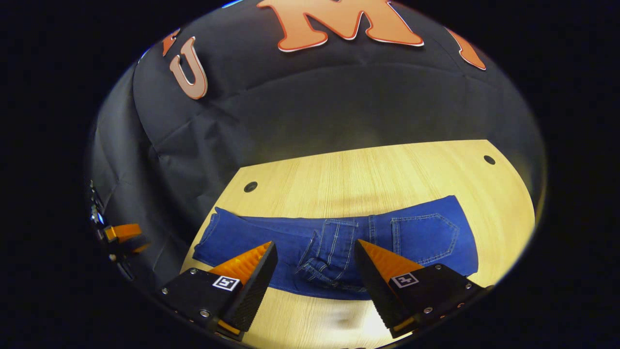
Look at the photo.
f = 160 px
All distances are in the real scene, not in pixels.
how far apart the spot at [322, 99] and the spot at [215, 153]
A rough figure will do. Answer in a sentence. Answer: The spot at [215, 153] lies at a distance from the spot at [322, 99] of about 50 cm.
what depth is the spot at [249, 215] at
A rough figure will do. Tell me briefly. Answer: The camera depth at the spot at [249, 215] is 41 cm.
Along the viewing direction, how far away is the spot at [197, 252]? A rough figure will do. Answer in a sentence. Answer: The spot at [197, 252] appears at a camera distance of 30 cm.
